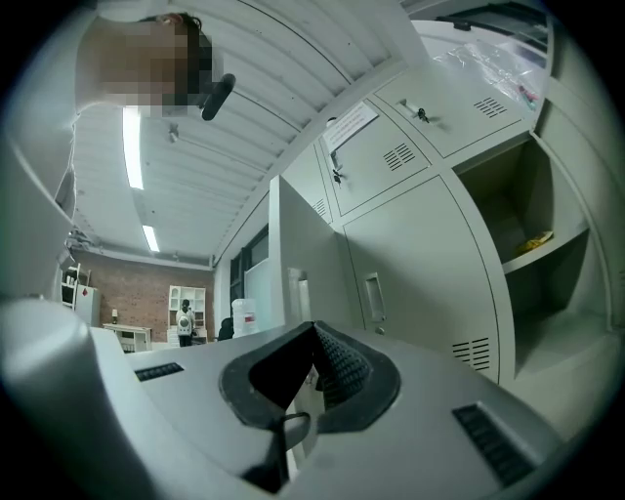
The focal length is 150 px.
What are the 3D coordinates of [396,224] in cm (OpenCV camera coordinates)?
(18.1, -5.4, 29.1)

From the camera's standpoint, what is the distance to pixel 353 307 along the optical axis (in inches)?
13.12

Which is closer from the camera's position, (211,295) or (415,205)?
(415,205)

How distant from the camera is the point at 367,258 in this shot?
0.330m

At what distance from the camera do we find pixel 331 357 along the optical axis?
8.0 centimetres

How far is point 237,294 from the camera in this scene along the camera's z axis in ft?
10.373

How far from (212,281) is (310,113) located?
4.668 meters

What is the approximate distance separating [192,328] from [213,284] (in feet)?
4.824

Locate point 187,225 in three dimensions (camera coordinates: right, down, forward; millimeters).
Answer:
(-2547, -486, 2438)

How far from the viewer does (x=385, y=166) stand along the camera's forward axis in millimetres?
327

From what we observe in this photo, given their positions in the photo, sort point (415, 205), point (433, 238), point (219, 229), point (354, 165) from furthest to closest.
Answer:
point (219, 229), point (354, 165), point (415, 205), point (433, 238)

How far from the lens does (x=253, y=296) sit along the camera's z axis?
2.586m

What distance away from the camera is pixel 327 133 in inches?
20.43

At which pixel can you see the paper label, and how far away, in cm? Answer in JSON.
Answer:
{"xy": [349, 123], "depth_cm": 43.7}

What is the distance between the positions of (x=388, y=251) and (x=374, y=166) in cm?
23.3

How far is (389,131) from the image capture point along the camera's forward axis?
32.3 centimetres

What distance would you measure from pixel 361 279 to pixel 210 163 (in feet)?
7.084
